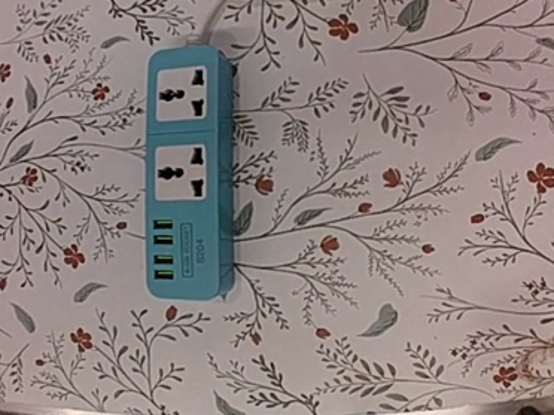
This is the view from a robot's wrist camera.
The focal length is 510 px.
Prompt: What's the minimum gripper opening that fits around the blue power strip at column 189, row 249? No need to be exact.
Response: The blue power strip at column 189, row 249: about 5 centimetres.

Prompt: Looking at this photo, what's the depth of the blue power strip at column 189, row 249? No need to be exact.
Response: Roughly 30 centimetres from the viewpoint.

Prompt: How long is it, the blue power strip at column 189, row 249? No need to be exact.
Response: close to 16 centimetres

